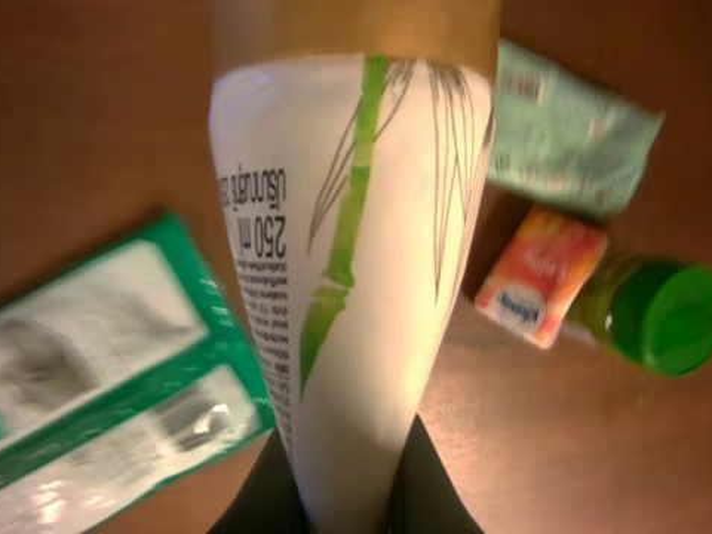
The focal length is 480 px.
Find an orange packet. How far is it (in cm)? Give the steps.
Position in the image: (545, 267)
Edge pixels: (509, 330), (571, 218)
Span in the image = sqrt((571 - 509)**2 + (330 - 218)**2) = 128 px
True span ~ 8.0 cm
Depth = focal length * true span / span in the image = 480 * 8.0 / 128 = 30.0 cm
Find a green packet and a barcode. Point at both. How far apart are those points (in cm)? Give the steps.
Green packet: pixel (574, 135), depth ~ 29.3 cm
Barcode: pixel (195, 417), depth ~ 27.1 cm
Gap in the image plane ~ 28.0 cm
Depth gap = 29.3 - 27.1 = 2.2 cm
Total distance = sqrt(gap in the image plane**2 + depth gap**2) = sqrt(28.0**2 + 2.2**2) = 28.1 cm
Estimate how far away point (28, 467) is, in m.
0.248
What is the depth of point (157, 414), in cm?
26.4
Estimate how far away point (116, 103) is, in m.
0.240
